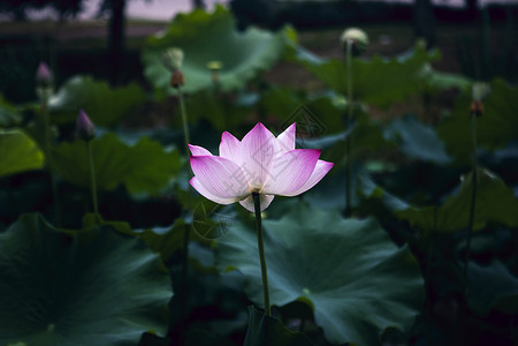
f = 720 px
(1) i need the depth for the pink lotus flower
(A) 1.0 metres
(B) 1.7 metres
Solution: A
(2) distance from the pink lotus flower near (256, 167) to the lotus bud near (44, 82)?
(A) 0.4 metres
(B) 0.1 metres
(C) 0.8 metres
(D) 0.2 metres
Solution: C
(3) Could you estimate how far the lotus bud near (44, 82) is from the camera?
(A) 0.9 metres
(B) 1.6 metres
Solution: B
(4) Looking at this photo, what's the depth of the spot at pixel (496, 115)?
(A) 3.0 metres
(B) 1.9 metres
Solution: B
